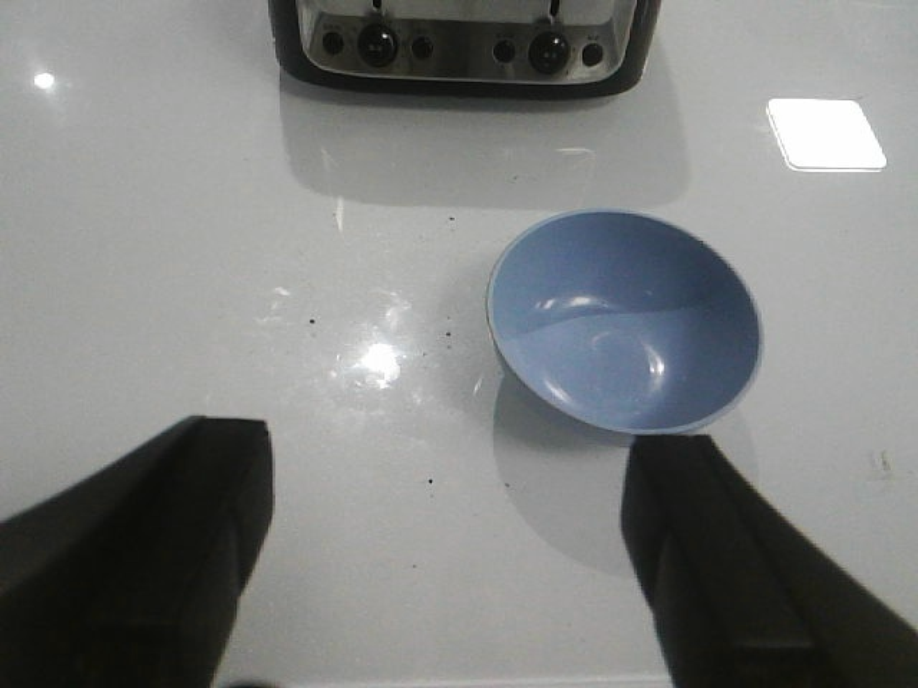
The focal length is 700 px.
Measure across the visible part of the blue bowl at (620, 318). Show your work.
Real size ≈ 13.4 cm
Edge pixels: (499, 259), (749, 384)
Size in the image = √((749 − 499)² + (384 − 259)²) = 280 px
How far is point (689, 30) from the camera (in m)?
0.582
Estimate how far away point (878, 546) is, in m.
0.339
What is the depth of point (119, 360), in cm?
37.9
